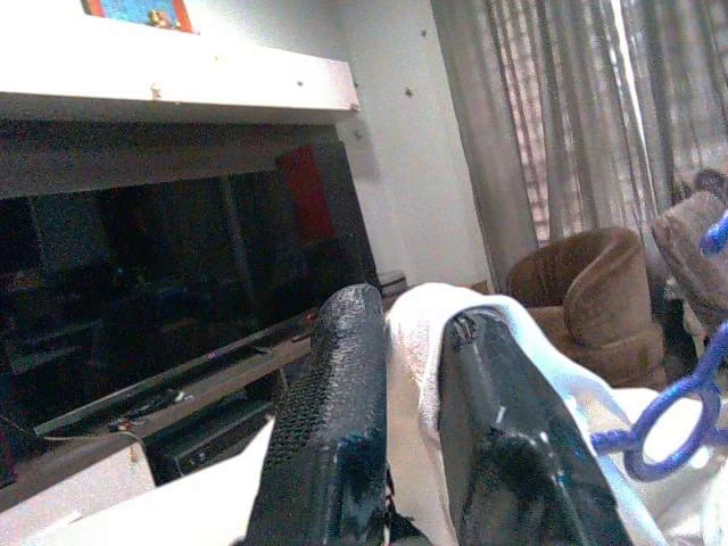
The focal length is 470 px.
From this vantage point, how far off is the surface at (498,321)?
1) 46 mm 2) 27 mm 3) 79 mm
3
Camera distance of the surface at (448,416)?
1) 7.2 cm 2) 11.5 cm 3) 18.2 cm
1
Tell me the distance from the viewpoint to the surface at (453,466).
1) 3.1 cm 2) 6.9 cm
2
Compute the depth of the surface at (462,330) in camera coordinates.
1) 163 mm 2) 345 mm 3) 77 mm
3
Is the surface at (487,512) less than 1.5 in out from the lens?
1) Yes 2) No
2
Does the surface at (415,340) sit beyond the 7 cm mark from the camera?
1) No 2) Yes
2
